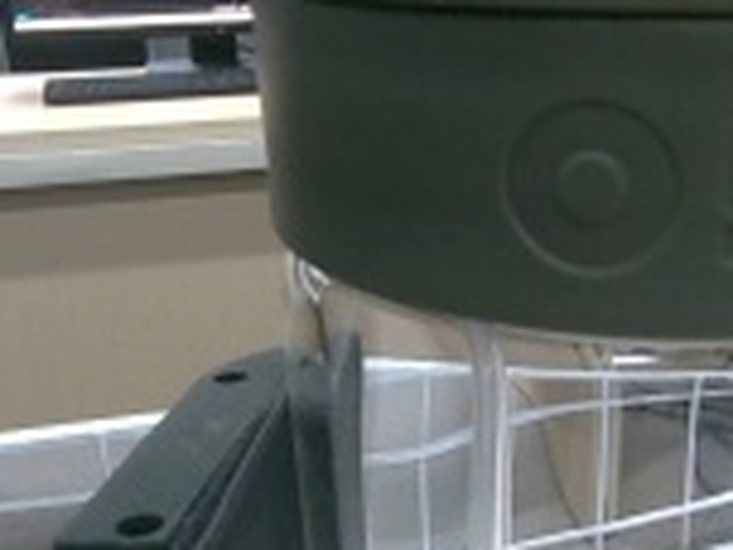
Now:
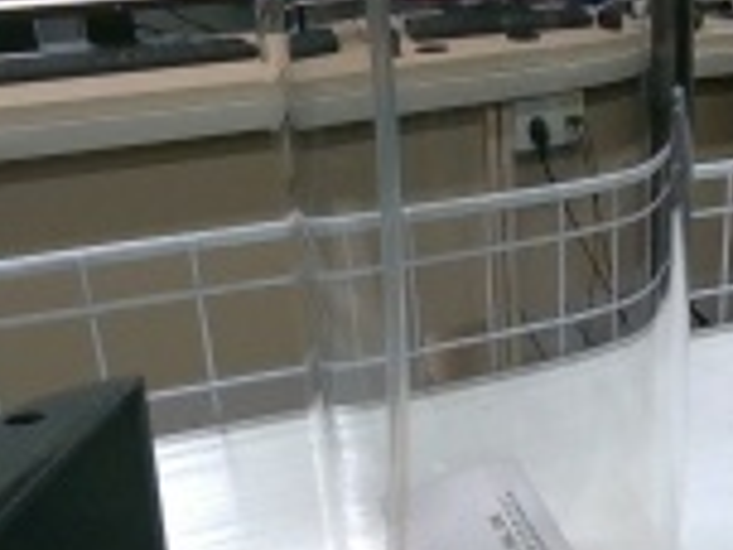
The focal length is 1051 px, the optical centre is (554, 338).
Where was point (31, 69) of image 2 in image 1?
[131, 89]
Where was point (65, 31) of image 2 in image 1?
[171, 48]
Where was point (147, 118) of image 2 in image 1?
[241, 145]
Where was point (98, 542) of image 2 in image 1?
on the gripper
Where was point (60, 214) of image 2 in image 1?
[149, 237]
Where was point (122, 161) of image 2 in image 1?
[214, 187]
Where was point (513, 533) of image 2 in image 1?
out of view
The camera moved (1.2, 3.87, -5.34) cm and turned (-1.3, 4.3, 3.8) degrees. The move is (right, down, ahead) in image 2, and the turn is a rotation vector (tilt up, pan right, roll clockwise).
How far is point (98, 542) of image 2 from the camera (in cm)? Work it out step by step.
Match in image 1: it moves with the camera, so can't triangulate
Depth ≈ 8.4 cm
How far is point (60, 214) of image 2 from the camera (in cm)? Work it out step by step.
Match in image 1: (149, 237)
Lens distortion: small
With the camera's turn undone = (149, 237) rotated by (1.3, -4.3, -3.8) degrees = (48, 240)
Shift in y = 240 − 214 = 26 px
Pixels from centre = 240 − 338 = -98 px
Depth = (focal length × move down − pixels from centre × move ahead) ÷ shift = (1051 × 3.87 − (-98) × (-5.34)) ÷ 26 = (4067.37 − 523.32) ÷ 26 = 3544.05 ÷ 26 = 136.3 cm
